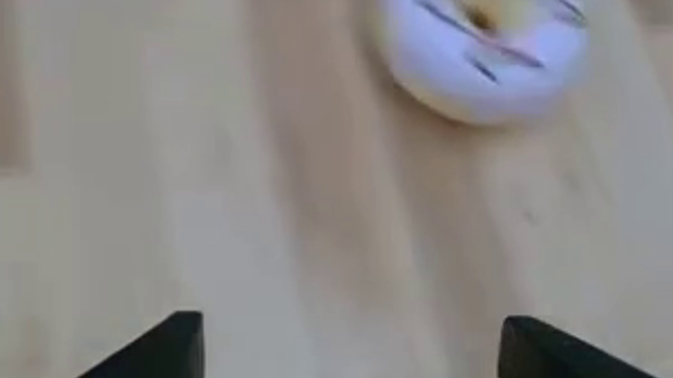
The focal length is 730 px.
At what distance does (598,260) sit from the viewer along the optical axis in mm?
286

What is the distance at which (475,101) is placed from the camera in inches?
10.87

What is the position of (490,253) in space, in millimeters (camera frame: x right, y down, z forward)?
(58, 25, 277)

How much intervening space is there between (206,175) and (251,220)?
2.4 cm

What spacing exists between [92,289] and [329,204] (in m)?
0.090

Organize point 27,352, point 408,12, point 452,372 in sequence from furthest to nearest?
point 408,12 > point 452,372 > point 27,352

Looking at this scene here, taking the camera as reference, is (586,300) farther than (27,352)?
Yes

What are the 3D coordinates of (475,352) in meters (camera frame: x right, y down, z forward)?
(0.049, 0.059, 0.261)

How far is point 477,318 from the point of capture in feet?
0.873

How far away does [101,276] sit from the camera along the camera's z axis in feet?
0.794

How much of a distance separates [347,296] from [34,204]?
0.377 feet

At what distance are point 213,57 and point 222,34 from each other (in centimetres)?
1.1

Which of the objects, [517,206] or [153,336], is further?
[517,206]

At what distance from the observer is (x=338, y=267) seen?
262 mm

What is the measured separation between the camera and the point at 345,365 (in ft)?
0.816

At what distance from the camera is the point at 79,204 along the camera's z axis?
250mm

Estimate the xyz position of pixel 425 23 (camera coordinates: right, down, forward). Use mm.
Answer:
(33, -61, 276)

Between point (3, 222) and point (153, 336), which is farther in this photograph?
point (3, 222)

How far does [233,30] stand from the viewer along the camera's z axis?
29.2 cm

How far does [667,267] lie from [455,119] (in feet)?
0.332

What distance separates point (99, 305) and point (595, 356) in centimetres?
18.6

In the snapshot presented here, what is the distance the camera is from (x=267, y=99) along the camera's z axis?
0.283 meters

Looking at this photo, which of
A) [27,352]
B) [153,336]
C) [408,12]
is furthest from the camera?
[408,12]
